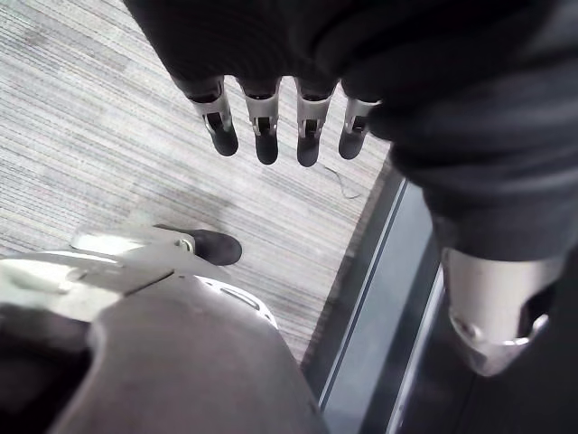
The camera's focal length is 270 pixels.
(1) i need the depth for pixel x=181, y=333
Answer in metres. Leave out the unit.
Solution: 0.106
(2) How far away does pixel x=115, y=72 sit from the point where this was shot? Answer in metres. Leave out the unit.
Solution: 0.497
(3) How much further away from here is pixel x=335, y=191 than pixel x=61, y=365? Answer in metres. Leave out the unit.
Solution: 0.533
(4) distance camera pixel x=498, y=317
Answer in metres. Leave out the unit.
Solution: 0.078
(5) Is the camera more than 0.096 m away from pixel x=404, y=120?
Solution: no
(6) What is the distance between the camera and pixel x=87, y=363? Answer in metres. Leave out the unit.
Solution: 0.078
